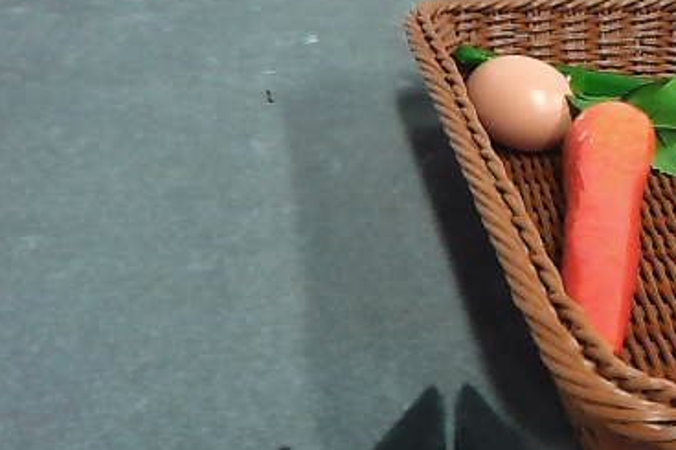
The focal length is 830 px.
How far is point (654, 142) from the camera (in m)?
0.392
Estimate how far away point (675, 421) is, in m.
0.201
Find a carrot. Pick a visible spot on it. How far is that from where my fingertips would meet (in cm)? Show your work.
Where the fingertips would meet: at (457, 409), depth ≈ 12.3 cm
Carrot: at (610, 142), depth ≈ 34.0 cm
Ahead = object depth - fingertip depth = 34.0 - 12.3 = 21.7 cm
Right of the fingertips ≈ 6.4 cm
Down from the fingertips ≈ -5.7 cm
Straight-line distance = √(ahead² + right² + down²) = √(21.7² + 6.4² + (-5.7)²) = 23.3 cm
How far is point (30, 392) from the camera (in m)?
0.277
